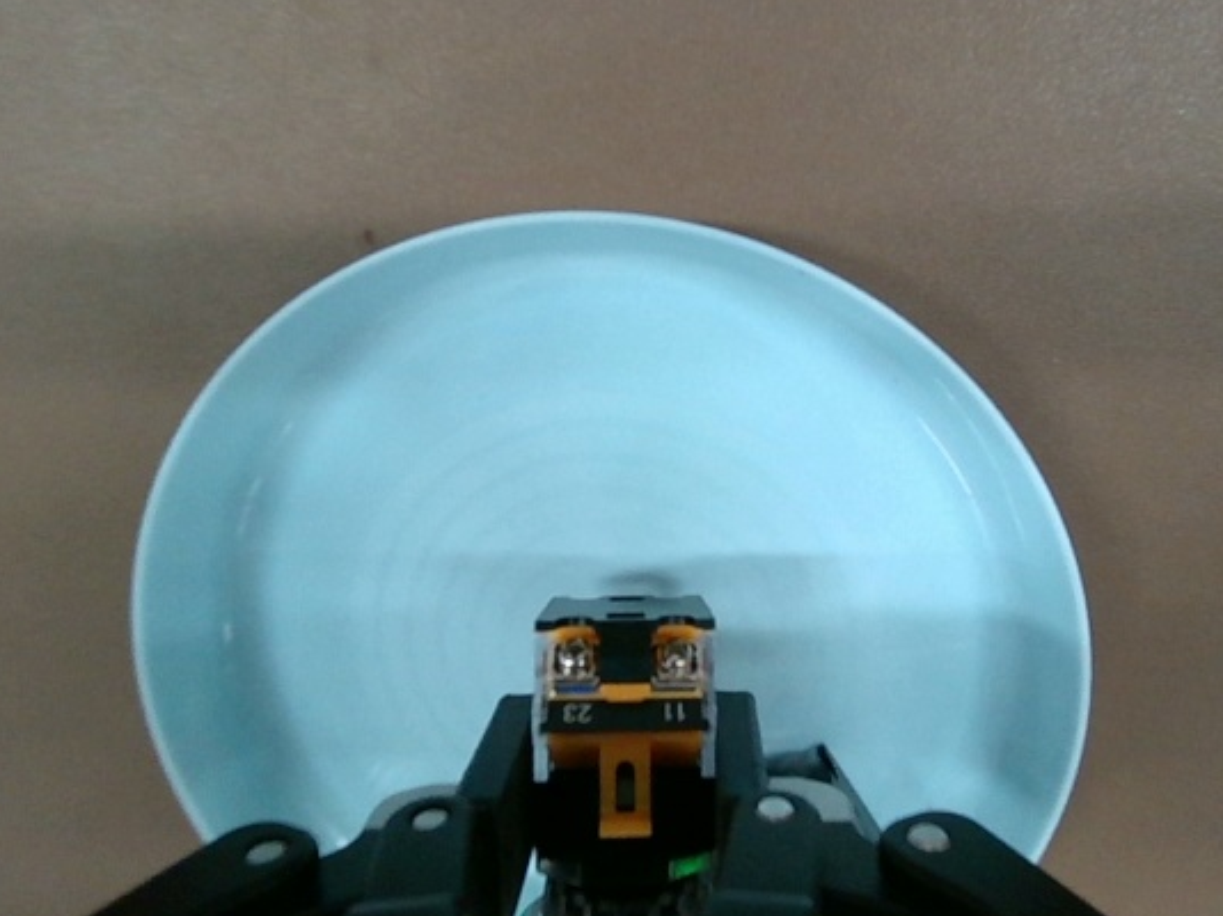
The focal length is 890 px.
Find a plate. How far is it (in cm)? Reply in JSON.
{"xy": [509, 413], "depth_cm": 17.1}
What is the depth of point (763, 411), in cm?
16.8
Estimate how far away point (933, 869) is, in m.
0.103
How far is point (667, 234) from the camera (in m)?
0.149
